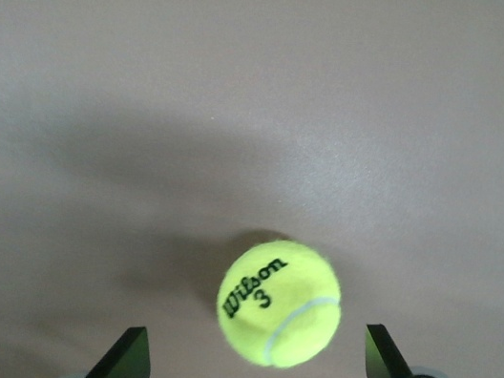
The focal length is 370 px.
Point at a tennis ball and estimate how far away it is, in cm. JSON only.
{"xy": [278, 310], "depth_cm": 18.2}
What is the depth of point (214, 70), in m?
0.224
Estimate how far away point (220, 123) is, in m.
0.227
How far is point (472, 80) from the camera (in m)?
0.241
